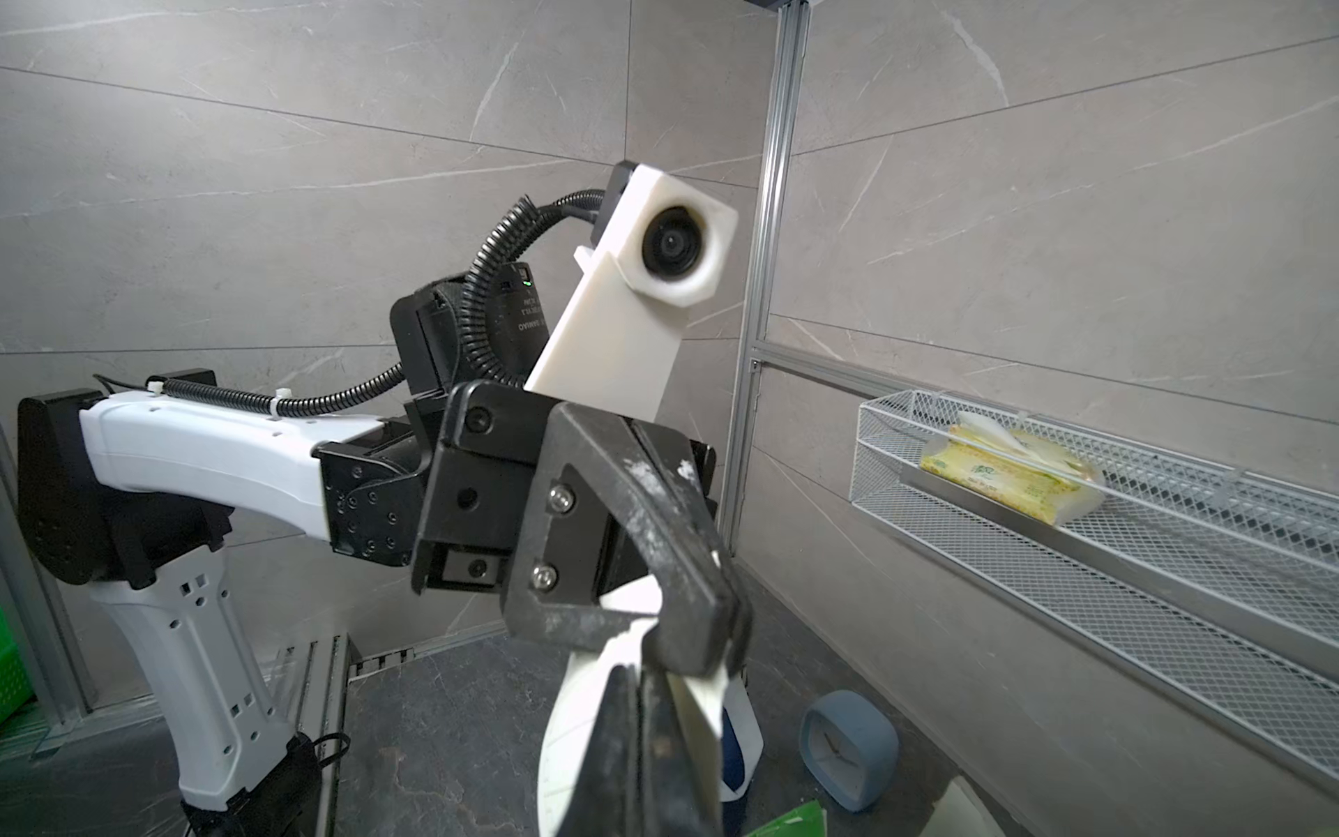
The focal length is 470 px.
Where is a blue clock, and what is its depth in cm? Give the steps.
Position in the image: (848, 747)
Opposite edges: (816, 781), (883, 713)
Size in pixels = sqrt((883 - 816)**2 + (781 - 713)**2) = 95 px
Physical size ~ 11.1 cm
Distance from the camera = focal length * physical size / size in pixels = 470 * 11.1 / 95 = 54.9 cm
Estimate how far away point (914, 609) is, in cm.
67.3
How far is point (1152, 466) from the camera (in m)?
0.43
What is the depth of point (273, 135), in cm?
53.7
